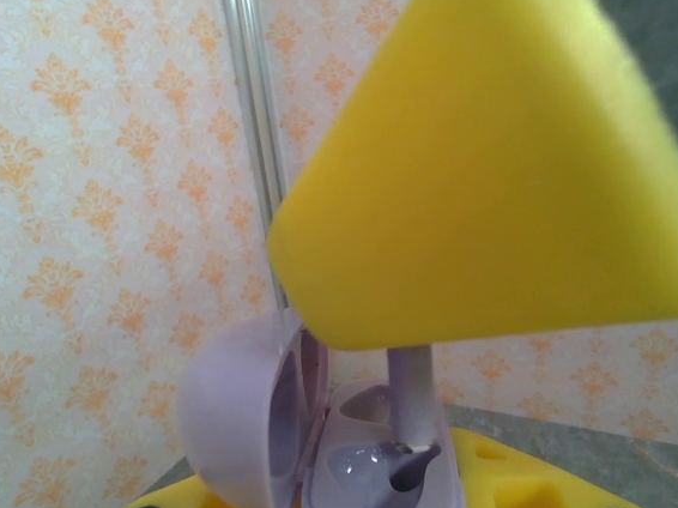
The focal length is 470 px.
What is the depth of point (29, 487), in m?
0.460
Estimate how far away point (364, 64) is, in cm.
62.6
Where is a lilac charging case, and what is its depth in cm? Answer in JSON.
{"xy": [264, 431], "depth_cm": 5.1}
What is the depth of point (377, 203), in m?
0.042
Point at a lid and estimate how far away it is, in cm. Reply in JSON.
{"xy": [253, 394], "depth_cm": 5.2}
